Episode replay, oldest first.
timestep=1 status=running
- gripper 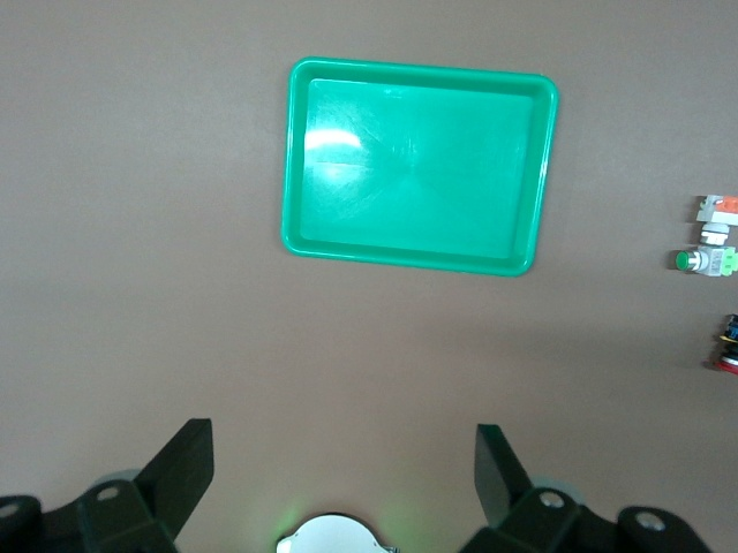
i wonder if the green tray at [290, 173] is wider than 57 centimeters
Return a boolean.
False

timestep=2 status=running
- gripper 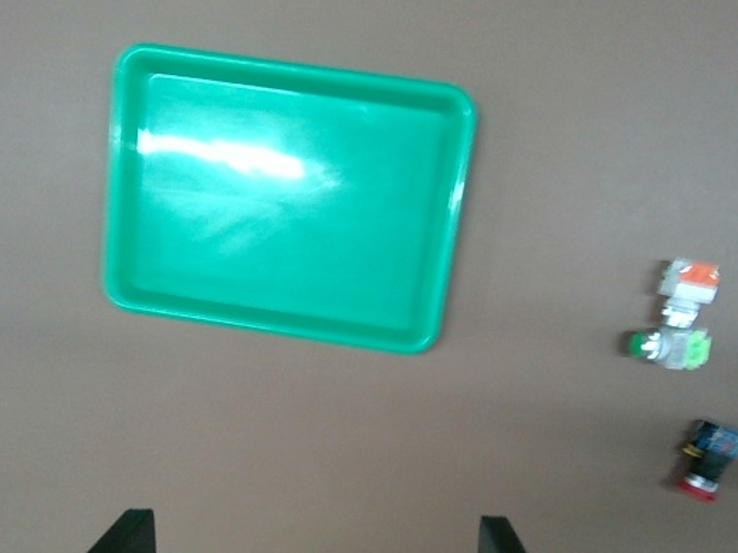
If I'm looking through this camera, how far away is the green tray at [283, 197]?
The distance between the lens and the green tray at [283, 197] is 54 centimeters.

